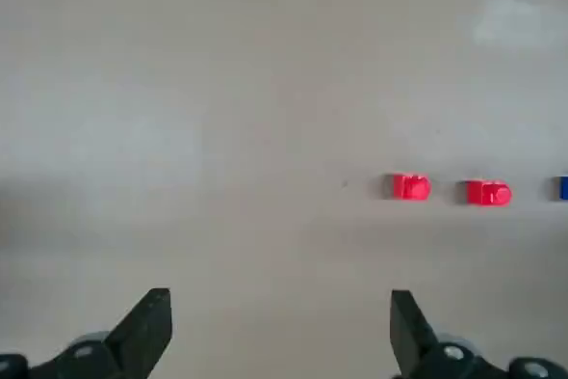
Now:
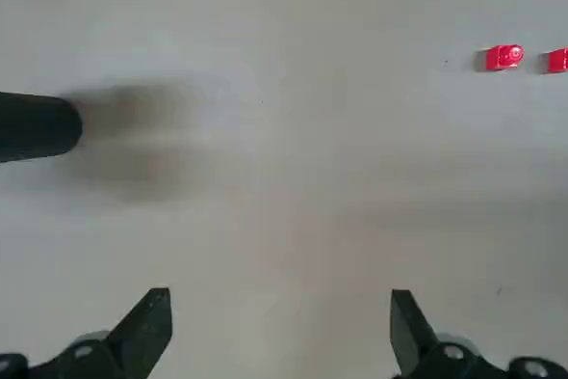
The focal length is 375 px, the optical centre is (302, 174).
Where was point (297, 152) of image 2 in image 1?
[159, 276]
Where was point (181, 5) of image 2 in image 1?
[23, 89]
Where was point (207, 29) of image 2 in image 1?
[54, 120]
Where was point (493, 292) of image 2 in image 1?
out of view
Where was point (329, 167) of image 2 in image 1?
[197, 296]
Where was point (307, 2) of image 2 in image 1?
[180, 100]
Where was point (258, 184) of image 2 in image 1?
[107, 312]
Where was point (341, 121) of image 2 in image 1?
[214, 242]
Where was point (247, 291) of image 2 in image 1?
out of view
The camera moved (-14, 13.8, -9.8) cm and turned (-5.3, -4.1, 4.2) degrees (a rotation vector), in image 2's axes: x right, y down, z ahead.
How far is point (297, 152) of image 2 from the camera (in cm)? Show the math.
In image 1: (159, 276)
Lens distortion: small
With the camera's turn undone = (159, 276) rotated by (5.3, 4.1, -4.2) degrees = (198, 246)
Disparity in x = 198 - 297 = -99 px
Pixels from centre = 198 - 302 = -104 px
Depth = (focal length · move right - pixels from centre · move ahead) / disparity = (375 · (-14) - (-104) · (-9.8)) / (-99) = (-5250 - 1019.2) / (-99) = -6269.2 / (-99) = 63.3 cm
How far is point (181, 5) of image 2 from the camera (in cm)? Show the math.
In image 1: (23, 89)
Lens distortion: small
With the camera's turn undone = (23, 89) rotated by (5.3, 4.1, -4.2) degrees = (51, 76)
Disparity in x = 51 - 181 = -130 px
Pixels from centre = 51 - 302 = -251 px
Depth = (focal length · move right - pixels from centre · move ahead) / disparity = (375 · (-14) - (-251) · (-9.8)) / (-130) = (-5250 - 2459.8) / (-130) = -7709.8 / (-130) = 59.3 cm
